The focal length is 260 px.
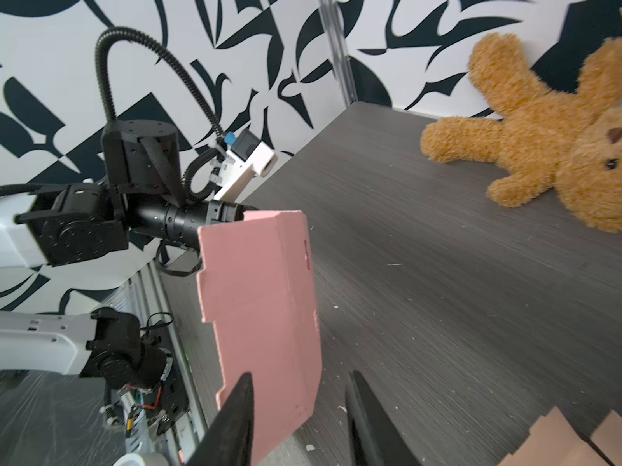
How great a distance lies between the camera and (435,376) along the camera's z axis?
0.327 m

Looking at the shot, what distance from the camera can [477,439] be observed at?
28.3 cm

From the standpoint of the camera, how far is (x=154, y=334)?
1.715 ft

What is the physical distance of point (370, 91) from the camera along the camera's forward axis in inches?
30.21

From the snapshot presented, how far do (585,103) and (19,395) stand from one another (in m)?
1.176

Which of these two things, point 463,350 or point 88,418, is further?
point 88,418

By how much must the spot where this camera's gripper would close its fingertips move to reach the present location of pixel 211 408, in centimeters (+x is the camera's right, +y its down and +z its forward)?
(-15.3, 20.8, 31.0)

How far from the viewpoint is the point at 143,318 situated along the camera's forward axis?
1.881 feet

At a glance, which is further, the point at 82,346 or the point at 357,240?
the point at 357,240

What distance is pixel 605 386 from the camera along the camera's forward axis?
275 mm

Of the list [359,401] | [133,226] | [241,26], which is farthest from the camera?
[241,26]

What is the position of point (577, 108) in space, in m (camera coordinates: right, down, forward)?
(0.360, -0.158, 0.370)

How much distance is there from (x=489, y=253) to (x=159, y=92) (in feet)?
2.258

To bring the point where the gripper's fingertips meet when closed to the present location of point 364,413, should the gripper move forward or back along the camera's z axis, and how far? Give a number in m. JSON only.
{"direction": "back", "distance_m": 0.021}

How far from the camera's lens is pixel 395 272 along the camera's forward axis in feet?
1.398

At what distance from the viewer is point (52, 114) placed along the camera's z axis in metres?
0.468

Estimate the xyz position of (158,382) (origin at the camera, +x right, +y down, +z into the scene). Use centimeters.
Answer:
(-26.7, 24.6, 44.4)

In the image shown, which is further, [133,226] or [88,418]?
[88,418]

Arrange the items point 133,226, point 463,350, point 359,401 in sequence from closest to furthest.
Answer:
1. point 359,401
2. point 133,226
3. point 463,350

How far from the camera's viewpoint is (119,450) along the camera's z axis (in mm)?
408

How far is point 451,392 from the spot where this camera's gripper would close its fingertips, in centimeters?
30.5

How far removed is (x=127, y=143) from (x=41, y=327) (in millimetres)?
276

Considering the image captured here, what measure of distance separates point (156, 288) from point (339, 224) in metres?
0.463

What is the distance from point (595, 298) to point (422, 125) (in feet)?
1.414

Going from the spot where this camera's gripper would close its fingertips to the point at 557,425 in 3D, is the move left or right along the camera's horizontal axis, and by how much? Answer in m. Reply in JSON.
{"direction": "right", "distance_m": 0.230}

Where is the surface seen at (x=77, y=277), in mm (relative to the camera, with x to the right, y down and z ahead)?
(-575, 104, 620)

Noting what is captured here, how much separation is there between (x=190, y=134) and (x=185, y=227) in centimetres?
42.6
